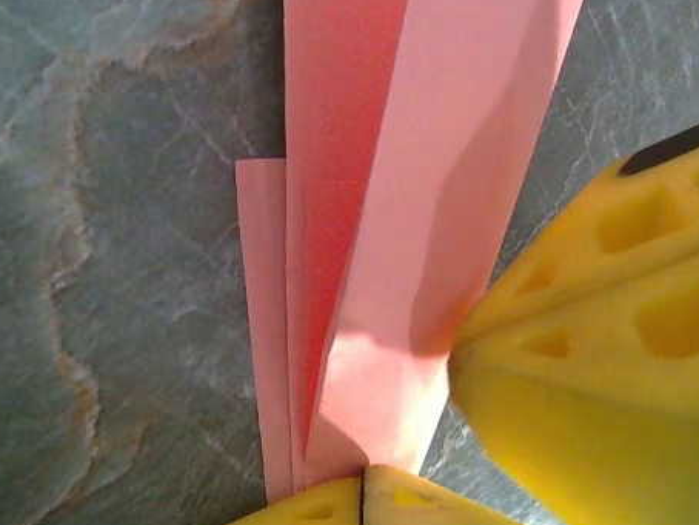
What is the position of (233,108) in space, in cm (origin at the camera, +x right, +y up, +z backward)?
(-1.5, 2.0, -7.9)

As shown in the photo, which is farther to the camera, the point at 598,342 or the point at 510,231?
the point at 510,231

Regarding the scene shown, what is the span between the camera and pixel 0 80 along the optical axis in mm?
63

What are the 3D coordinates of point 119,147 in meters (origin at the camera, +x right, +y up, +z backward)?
(-0.026, 0.013, -0.070)

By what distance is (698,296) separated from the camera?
64 mm

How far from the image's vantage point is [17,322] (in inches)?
2.55

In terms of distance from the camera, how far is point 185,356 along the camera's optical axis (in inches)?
3.00

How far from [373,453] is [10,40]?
7.1 centimetres

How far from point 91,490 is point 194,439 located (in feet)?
0.043

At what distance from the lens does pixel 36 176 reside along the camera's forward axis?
65 millimetres

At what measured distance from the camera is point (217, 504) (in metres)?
0.080

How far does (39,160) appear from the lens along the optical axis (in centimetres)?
6.5

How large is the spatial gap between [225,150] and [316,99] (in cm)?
1.4

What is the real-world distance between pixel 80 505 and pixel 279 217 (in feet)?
0.140

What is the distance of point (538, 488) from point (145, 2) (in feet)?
0.249

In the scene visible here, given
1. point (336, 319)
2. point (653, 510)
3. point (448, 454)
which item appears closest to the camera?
point (653, 510)

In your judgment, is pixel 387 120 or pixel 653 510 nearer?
pixel 653 510

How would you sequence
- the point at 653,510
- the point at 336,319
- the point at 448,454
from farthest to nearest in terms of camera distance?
the point at 448,454, the point at 336,319, the point at 653,510

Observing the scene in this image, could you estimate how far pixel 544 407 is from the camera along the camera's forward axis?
0.067 m

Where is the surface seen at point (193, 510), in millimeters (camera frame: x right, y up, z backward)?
(-20, -32, -78)

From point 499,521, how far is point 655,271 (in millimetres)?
35

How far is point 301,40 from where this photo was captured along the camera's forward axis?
0.082 meters

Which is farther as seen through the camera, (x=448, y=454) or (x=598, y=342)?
(x=448, y=454)
